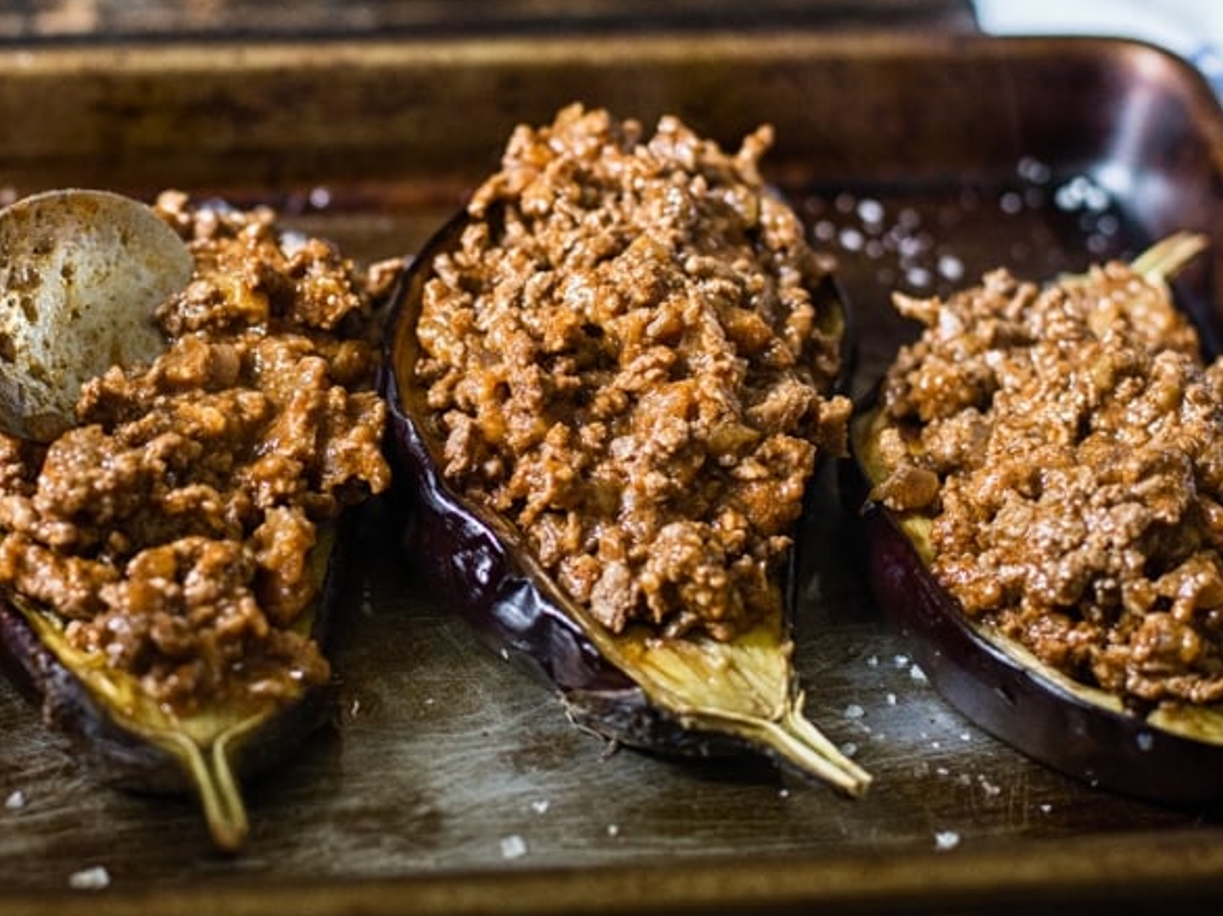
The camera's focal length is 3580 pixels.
the spot at (x=117, y=276) depth from viewpoint: 68.6 cm
closer to viewer the stuffed eggplant half at (x=627, y=430) vs the spot at (x=224, y=3): The stuffed eggplant half at (x=627, y=430)
straight-line distance the stuffed eggplant half at (x=627, y=430) to the spoon at (x=53, y=301): 11.1 cm
camera depth of the eggplant half at (x=570, y=637): 63.7 cm
the spoon camera range: 68.0 cm
distance from camera to the spot at (x=873, y=90): 77.1 cm
point-to-point distance the eggplant half at (x=570, y=637)–the spot at (x=224, y=3): 28.4 cm
